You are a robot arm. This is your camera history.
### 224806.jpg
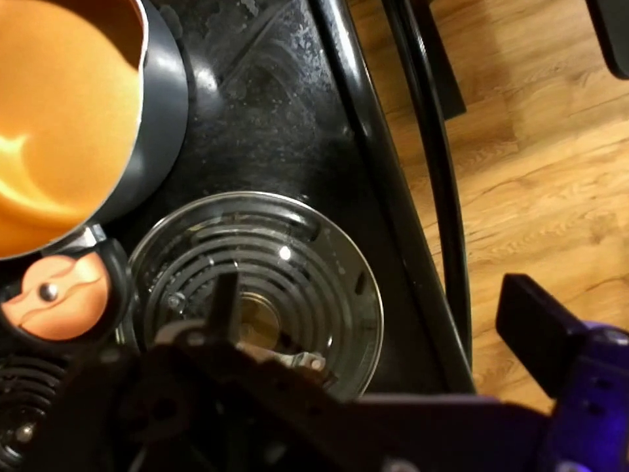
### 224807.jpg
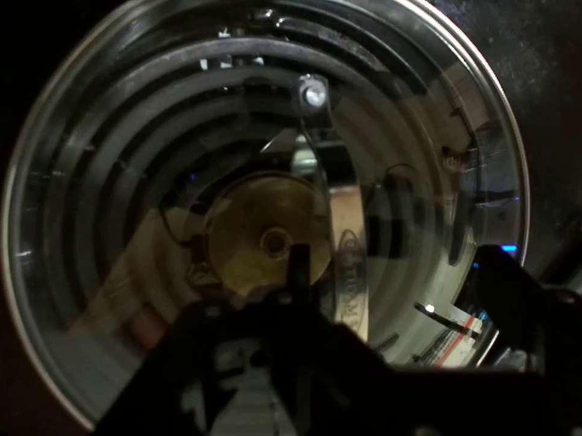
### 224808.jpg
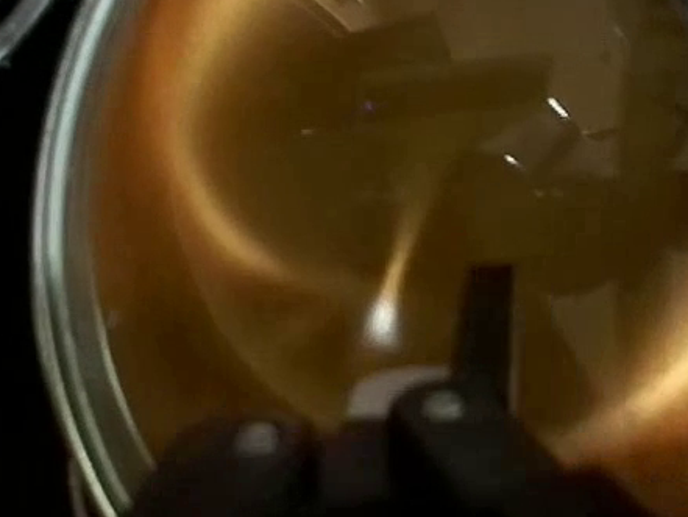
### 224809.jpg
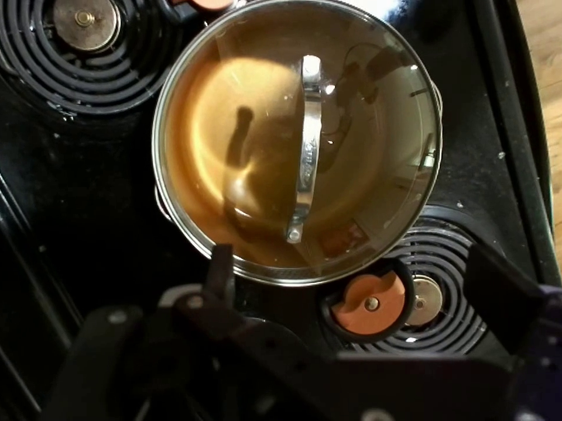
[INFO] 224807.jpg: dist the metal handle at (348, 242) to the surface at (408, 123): 10 cm.
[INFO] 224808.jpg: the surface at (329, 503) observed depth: 12 cm.
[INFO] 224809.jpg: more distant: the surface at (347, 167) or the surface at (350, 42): The surface at (347, 167).
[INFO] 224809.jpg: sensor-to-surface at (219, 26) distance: 32 cm.
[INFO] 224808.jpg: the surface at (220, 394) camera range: 33 cm.
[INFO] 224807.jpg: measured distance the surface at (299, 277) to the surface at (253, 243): 7 cm.
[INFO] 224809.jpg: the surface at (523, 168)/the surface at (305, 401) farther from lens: The surface at (523, 168).
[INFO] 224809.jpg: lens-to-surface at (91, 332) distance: 10 cm.
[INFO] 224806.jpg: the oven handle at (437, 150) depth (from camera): 48 cm.
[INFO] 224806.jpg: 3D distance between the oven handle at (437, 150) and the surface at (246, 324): 25 cm.
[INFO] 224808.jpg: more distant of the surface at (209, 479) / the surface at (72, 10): The surface at (72, 10).
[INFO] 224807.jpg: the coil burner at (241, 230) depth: 20 cm.
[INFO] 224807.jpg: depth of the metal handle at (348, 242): 14 cm.
